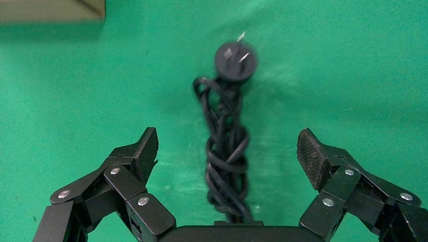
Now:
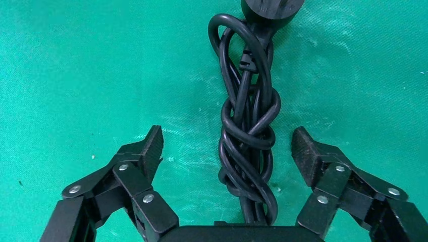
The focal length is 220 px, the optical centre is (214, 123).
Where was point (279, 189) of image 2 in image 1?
[258, 206]
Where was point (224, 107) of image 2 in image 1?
[208, 142]
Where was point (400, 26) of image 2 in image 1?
[329, 78]
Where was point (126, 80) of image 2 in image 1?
[130, 125]
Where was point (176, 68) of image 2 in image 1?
[170, 114]
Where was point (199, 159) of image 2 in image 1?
[191, 186]
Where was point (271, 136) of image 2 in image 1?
[246, 163]
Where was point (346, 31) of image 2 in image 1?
[293, 82]
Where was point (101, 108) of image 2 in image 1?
[108, 148]
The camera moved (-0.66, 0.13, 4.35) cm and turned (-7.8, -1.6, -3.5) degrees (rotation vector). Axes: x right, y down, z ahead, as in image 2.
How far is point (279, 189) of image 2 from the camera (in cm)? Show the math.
In image 1: (258, 206)
Lens distortion: small
With the camera's turn undone = (258, 206) rotated by (7.8, 1.6, 3.5) degrees = (258, 176)
Parallax in x = 258 − 279 = -21 px
Pixels from centre = 258 − 214 = 44 px
Depth = (focal length × move right − pixels from centre × move ahead) ÷ parallax = (220 × (-0.66) − 44 × 4.35) ÷ (-21) = (-145.2 − 191.4) ÷ (-21) = -336.6 ÷ (-21) = 16.0 cm
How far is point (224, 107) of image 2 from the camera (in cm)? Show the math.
In image 1: (208, 142)
Lens distortion: small
With the camera's turn undone = (208, 142) rotated by (7.8, 1.6, 3.5) degrees = (214, 112)
Parallax in x = 214 − 224 = -10 px
Pixels from centre = 214 − 214 = 0 px
Depth = (focal length × move right − pixels from centre × move ahead) ÷ parallax = (220 × (-0.66) − 0 × 4.35) ÷ (-10) = (-145.2 − 0) ÷ (-10) = -145.2 ÷ (-10) = 14.5 cm
